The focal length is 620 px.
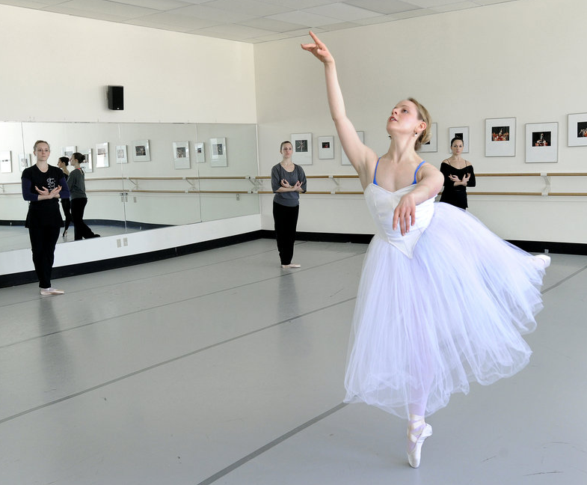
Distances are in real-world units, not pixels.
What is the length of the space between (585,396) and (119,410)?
275 cm

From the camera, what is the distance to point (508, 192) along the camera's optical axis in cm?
865

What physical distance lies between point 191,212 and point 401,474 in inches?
297

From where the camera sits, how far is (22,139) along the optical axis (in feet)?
24.9

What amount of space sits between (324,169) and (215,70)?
244 centimetres

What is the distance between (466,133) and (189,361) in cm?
594

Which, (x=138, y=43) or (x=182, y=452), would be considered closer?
(x=182, y=452)

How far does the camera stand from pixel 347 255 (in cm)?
909

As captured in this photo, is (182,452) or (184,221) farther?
(184,221)

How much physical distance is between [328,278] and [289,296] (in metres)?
1.00

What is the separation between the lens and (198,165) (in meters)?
9.97

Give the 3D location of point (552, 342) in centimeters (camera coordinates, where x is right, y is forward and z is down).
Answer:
(194, 467, 75)

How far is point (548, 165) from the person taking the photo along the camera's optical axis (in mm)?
8319

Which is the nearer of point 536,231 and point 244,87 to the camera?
point 536,231

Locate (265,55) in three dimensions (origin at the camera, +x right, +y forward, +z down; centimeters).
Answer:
(-48, 1093, -327)

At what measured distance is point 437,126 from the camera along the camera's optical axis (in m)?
9.18

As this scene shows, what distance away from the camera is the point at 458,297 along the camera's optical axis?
2917mm

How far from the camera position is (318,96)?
10447 mm

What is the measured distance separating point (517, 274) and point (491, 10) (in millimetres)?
6455

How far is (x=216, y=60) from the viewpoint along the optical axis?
408 inches

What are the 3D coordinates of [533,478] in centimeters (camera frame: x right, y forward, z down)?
(106, 275, 104)

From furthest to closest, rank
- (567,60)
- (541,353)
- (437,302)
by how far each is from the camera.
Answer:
(567,60) → (541,353) → (437,302)

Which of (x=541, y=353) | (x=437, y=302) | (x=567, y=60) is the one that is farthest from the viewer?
(x=567, y=60)
